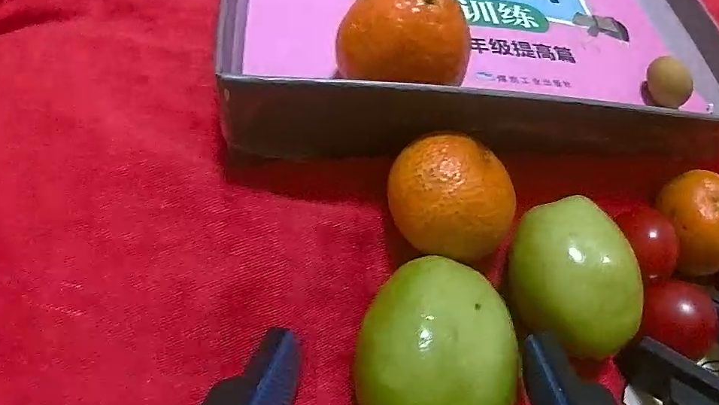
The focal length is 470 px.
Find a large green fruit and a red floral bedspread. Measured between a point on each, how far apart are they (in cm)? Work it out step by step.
Large green fruit: at (435, 362), depth ~ 10.2 cm
Red floral bedspread: at (50, 257), depth ~ 10.3 cm
Offset across the image ~ 11.1 cm
Depth offset = 10.3 - 10.2 = 0.1 cm
Distance = sqrt(offset across the image**2 + depth offset**2) = sqrt(11.1**2 + 0.1**2) = 11.1 cm
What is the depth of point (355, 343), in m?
0.123
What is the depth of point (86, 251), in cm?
10.7
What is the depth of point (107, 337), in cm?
10.2
